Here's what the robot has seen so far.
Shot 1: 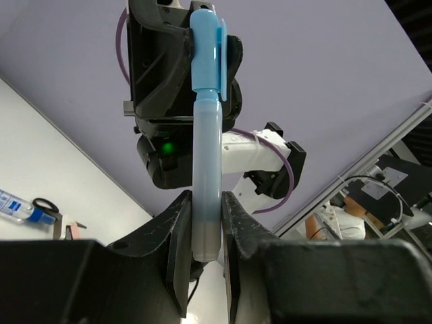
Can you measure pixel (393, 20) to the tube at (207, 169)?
roughly 0.895 m
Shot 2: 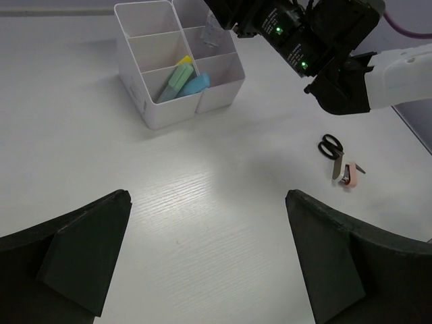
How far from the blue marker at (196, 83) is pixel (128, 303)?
roughly 0.329 m
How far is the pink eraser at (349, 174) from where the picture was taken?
roughly 0.513 m
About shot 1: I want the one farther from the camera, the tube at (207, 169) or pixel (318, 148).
pixel (318, 148)
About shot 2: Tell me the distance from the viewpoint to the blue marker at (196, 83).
roughly 0.424 m
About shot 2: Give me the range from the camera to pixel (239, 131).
roughly 0.514 m
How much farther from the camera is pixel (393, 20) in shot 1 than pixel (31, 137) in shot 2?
0.346 m
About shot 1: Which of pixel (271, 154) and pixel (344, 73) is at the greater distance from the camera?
pixel (344, 73)
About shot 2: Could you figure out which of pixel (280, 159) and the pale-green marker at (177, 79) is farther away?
pixel (280, 159)
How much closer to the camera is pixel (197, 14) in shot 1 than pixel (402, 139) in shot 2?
0.520 m
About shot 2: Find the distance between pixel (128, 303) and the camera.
roughly 0.332 m
